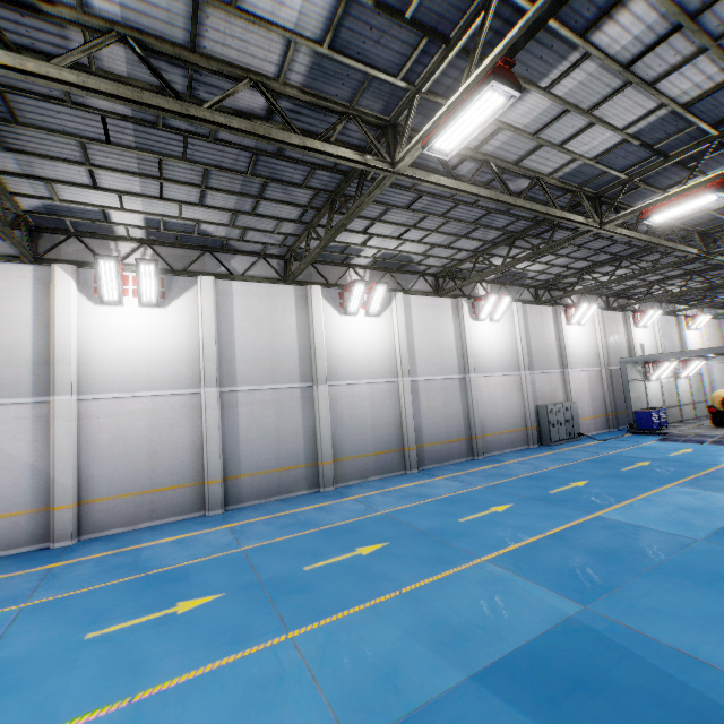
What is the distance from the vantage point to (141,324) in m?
11.6

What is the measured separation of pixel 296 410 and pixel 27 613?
846 cm

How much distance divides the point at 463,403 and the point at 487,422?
1.82 metres

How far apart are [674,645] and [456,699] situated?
299 cm

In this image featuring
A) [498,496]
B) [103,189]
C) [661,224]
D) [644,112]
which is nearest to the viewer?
[644,112]

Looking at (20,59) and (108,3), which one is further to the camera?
(108,3)

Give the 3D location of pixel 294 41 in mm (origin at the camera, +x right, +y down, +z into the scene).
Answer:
(-1063, -5066, 5719)

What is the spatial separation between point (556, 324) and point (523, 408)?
20.2 ft

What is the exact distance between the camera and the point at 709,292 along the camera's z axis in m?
27.0

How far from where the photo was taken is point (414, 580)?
6.69 metres

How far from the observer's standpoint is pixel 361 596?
248 inches

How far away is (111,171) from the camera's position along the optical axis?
27.7 feet

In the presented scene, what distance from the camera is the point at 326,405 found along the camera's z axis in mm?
14062

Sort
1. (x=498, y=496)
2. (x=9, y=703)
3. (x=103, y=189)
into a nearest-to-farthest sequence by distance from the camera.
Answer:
(x=9, y=703), (x=103, y=189), (x=498, y=496)

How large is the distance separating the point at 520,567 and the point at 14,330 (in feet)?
46.0

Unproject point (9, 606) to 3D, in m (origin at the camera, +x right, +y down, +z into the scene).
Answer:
(-6.70, 4.66, 6.89)

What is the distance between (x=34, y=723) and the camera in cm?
418

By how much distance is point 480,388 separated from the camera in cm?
1838

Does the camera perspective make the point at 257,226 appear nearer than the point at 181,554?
No

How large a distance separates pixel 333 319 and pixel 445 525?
347 inches

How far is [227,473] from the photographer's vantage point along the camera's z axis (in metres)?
12.3

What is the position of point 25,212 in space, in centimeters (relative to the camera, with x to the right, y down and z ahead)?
(-914, -407, 983)

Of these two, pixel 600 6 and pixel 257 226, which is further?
pixel 257 226
